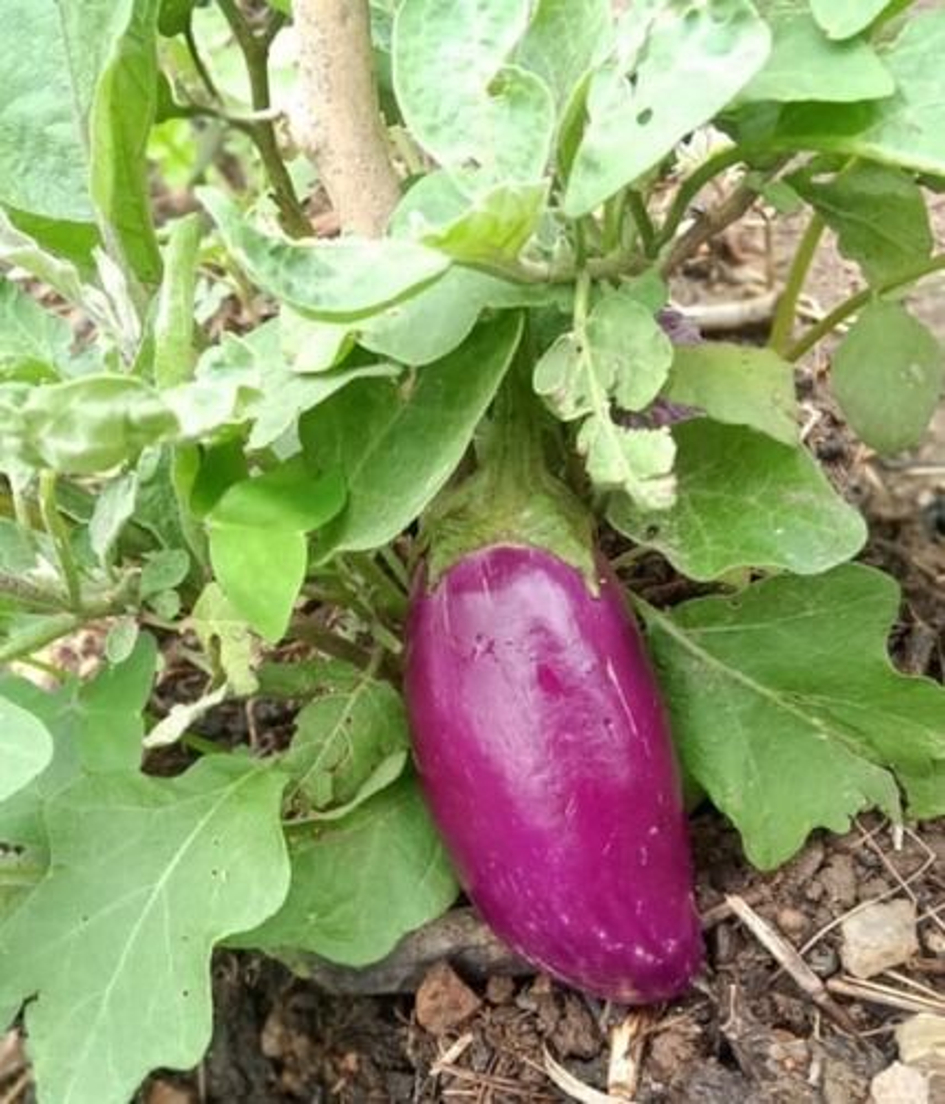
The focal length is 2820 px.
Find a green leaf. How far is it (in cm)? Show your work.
Position in the image: (745, 506)
Endpoints: (614, 500), (862, 522)
Size in the image = √((862 - 614)² + (522 - 500)²) = 249 px
Physical size ≈ 8.0 cm
Depth = focal length × physical size / size in the image = 2820 × 8.0 / 249 = 90.6 cm
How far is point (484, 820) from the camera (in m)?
0.903
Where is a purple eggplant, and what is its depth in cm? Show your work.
Position in the image: (553, 771)
Endpoints: (478, 550), (636, 1001)
Size in the image = √((636 - 478)² + (1001 - 550)²) = 478 px
Physical size ≈ 15.2 cm
Depth = focal length × physical size / size in the image = 2820 × 15.2 / 478 = 89.7 cm
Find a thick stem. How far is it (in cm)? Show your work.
Position in the image: (795, 285)
Endpoints: (776, 352), (818, 215)
Size in the image = √((818 - 776)² + (352 - 215)²) = 143 px
Physical size ≈ 5.6 cm
Depth = focal length × physical size / size in the image = 2820 × 5.6 / 143 = 110.4 cm
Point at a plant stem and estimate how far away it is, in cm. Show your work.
Position in the image: (60, 537)
Endpoints: (43, 471), (78, 610)
Size in the image = √((78 - 43)² + (610 - 471)²) = 143 px
Physical size ≈ 4.4 cm
Depth = focal length × physical size / size in the image = 2820 × 4.4 / 143 = 86.8 cm
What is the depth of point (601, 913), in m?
0.900
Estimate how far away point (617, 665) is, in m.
0.899
